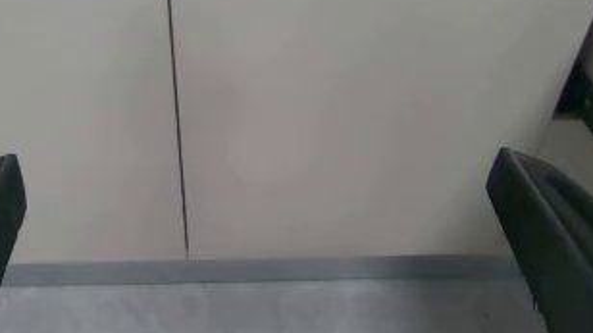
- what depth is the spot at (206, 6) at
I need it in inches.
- 23.8 in.
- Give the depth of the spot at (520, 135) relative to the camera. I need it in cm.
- 76.6 cm.
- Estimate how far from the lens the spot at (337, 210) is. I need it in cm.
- 81.7 cm.
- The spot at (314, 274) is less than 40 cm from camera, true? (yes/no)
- No.
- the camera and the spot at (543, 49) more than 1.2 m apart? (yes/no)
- No.
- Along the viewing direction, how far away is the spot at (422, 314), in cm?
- 94.6 cm.
